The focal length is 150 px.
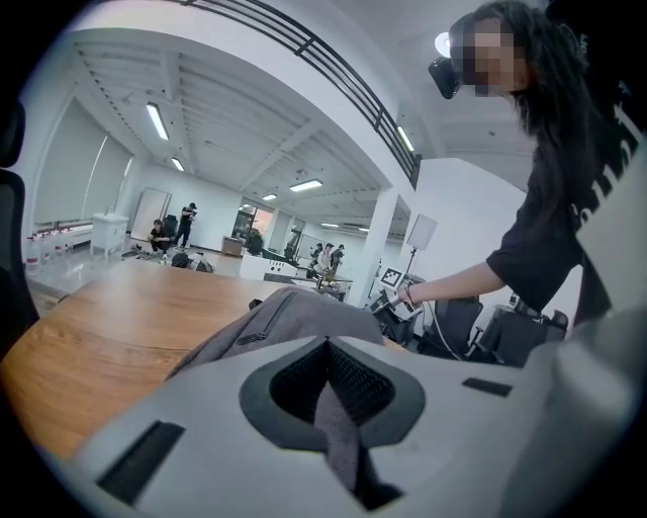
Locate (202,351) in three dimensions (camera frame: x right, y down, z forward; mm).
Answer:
(-157, 118, 145)

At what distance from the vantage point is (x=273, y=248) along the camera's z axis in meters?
5.59

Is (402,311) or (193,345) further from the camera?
(402,311)

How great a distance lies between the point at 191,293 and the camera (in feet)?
1.33

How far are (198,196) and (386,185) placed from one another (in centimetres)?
583.5

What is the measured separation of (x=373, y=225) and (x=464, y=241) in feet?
5.58

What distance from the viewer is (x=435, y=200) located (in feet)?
8.49

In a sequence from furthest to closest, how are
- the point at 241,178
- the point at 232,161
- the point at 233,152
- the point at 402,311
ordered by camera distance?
1. the point at 241,178
2. the point at 232,161
3. the point at 233,152
4. the point at 402,311

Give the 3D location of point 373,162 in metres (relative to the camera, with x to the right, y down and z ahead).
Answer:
(0.664, -1.358, 1.863)

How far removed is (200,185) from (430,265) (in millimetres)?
7046

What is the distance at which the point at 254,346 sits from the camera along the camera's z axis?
163 mm

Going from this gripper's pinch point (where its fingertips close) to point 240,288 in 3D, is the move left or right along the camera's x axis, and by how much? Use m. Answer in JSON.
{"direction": "left", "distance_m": 0.380}

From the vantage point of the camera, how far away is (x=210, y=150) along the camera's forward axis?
8.698ft

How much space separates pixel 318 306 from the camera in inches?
11.17

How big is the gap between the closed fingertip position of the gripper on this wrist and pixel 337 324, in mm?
147

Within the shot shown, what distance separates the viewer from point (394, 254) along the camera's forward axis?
4470mm

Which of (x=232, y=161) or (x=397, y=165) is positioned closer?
(x=397, y=165)

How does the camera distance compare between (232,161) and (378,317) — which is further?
(232,161)

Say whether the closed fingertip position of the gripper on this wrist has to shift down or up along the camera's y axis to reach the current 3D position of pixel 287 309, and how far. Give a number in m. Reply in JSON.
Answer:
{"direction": "down", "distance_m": 0.032}

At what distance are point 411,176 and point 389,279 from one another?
373.7 cm

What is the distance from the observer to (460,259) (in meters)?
2.14

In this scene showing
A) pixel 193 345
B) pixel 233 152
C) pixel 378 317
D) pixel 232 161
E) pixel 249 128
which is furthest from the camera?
pixel 232 161

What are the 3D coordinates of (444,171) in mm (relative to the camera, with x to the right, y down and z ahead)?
(2512, -1875, 2483)

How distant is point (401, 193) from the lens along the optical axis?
2524mm

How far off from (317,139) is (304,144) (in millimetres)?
293

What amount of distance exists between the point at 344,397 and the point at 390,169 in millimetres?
2824

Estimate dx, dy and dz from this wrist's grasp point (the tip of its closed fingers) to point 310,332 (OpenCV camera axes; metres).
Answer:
(-0.030, 0.052, 0.097)
